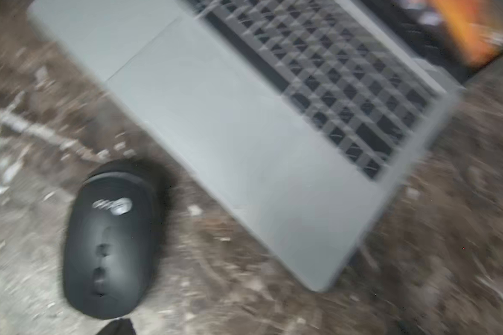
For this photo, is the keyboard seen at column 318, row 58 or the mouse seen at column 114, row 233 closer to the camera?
The mouse

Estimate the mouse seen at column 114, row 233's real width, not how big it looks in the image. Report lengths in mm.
60 mm

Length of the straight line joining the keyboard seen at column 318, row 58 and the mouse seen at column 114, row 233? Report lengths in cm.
21.1 cm

